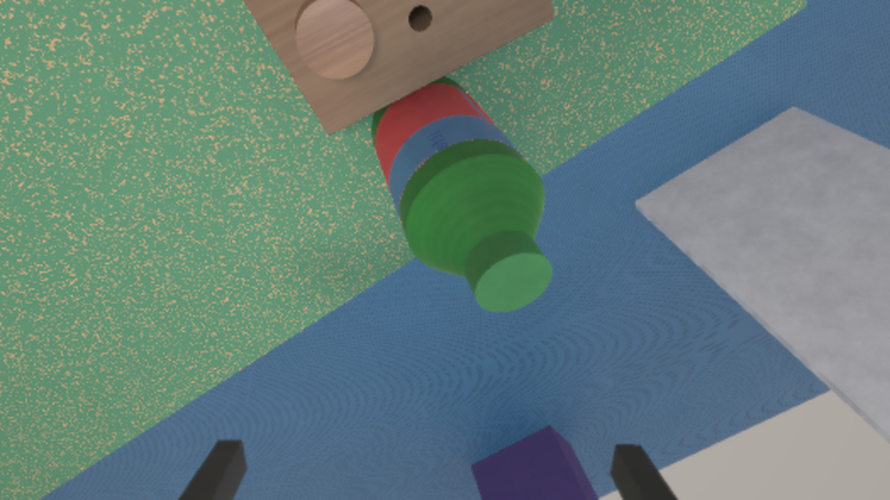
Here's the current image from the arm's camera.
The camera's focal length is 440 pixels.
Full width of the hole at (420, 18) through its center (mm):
10
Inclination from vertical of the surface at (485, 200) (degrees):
36
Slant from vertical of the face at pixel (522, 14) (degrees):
90
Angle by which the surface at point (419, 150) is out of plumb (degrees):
0
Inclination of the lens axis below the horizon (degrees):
45
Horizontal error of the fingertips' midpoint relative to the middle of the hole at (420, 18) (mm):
73
